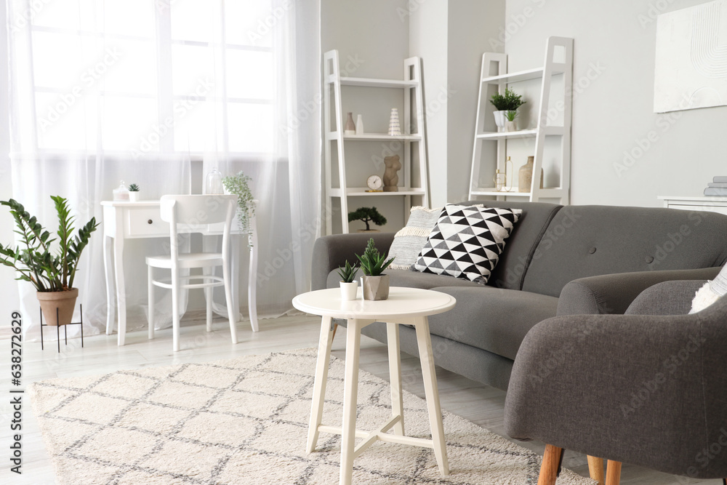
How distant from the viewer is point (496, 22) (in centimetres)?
450

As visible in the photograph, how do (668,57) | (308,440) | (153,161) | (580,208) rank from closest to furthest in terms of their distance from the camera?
(308,440) → (580,208) → (668,57) → (153,161)

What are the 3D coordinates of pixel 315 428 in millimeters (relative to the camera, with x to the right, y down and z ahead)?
(-152, 593, 2016)

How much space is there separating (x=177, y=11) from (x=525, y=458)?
3.38m

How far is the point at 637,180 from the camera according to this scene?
3.53 meters

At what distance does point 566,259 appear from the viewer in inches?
105

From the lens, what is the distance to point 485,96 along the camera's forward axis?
4.46 metres

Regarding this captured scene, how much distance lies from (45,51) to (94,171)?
0.72 m

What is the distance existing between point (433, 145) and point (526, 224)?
1.68m

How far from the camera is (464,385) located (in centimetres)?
276

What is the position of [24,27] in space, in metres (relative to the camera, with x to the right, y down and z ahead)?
(-1.90, -1.20, 3.55)

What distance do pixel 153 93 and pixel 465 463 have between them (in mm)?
3028

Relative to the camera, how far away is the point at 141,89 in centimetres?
390

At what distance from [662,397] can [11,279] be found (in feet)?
12.0

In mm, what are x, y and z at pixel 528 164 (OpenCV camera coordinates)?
(1050, -494, 4020)

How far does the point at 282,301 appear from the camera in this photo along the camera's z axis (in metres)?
4.40

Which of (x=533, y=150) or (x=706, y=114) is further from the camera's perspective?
(x=533, y=150)

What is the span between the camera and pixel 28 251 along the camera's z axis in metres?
3.31

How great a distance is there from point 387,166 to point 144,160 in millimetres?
1708

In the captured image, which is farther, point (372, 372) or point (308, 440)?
point (372, 372)

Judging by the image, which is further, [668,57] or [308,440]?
[668,57]

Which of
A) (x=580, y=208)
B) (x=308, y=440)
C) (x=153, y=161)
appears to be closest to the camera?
(x=308, y=440)

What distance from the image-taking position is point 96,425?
2.28 m
